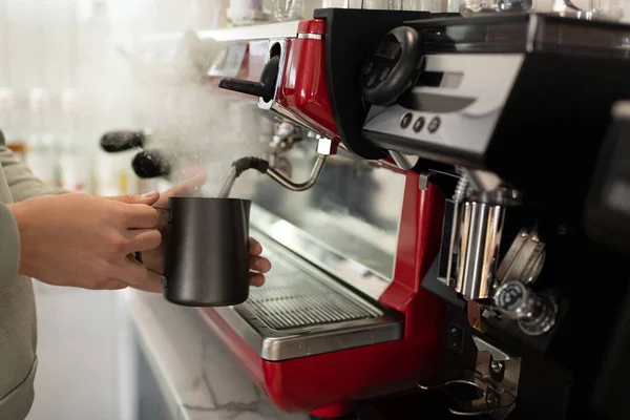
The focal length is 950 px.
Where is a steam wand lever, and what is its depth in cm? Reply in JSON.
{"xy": [256, 86], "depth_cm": 100.4}
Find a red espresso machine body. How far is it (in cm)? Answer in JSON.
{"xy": [399, 297], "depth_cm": 113.7}
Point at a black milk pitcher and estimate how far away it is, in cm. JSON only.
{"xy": [207, 251], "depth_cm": 98.1}
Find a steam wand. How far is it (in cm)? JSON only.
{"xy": [271, 173], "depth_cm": 111.5}
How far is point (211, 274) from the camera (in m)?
0.985
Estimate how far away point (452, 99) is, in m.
0.823
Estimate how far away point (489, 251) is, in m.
0.904
